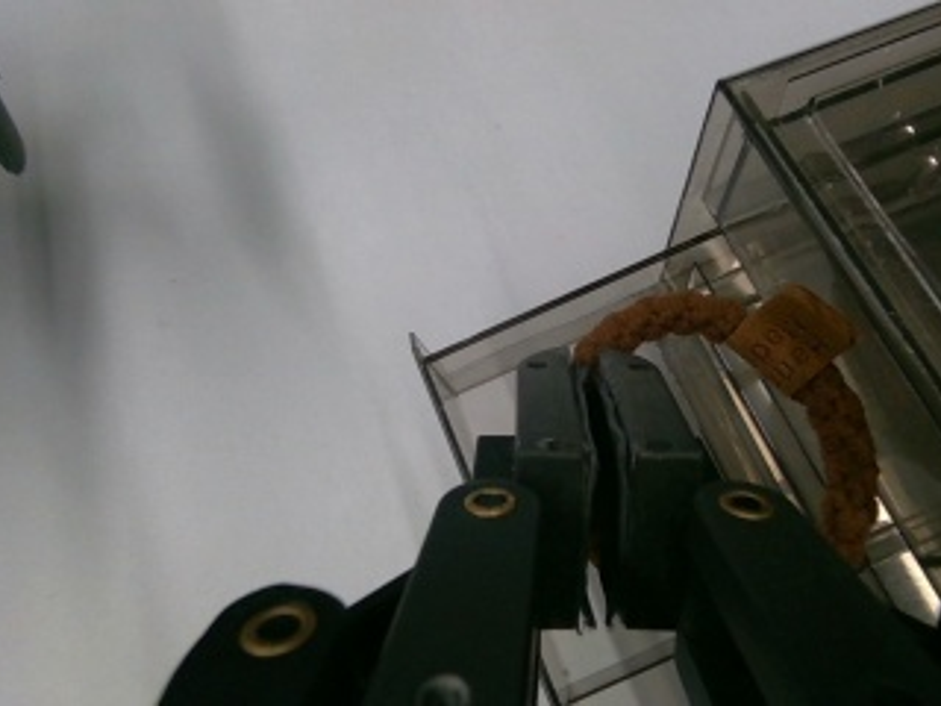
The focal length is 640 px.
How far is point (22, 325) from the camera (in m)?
0.220
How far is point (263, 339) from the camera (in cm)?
21.2
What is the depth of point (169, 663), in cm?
17.9
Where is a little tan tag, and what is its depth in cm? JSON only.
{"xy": [792, 336], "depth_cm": 8.6}
